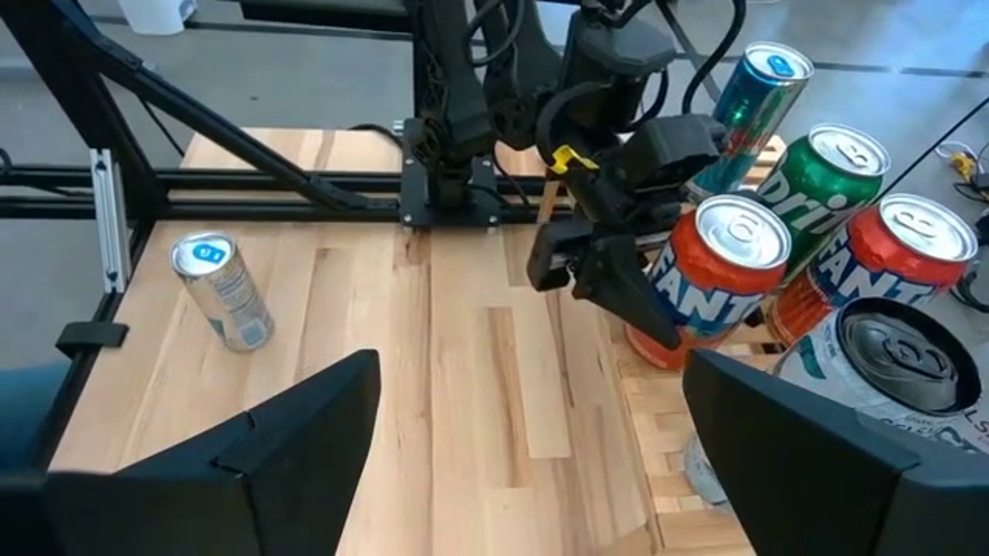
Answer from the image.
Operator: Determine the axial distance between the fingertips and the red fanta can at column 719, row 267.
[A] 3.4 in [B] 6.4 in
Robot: B
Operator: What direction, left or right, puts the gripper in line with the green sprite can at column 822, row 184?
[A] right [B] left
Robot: A
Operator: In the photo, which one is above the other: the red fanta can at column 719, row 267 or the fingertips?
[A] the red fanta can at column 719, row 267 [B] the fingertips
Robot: A
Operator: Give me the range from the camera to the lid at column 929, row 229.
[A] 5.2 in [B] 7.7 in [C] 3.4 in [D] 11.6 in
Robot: D
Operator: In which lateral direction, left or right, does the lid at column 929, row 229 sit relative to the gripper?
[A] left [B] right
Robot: B
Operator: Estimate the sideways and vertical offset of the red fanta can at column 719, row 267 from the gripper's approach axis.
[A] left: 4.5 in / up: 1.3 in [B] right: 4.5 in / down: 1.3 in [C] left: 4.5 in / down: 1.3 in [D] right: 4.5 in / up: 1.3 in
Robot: B
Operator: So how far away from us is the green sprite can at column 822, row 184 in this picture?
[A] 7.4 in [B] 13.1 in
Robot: B
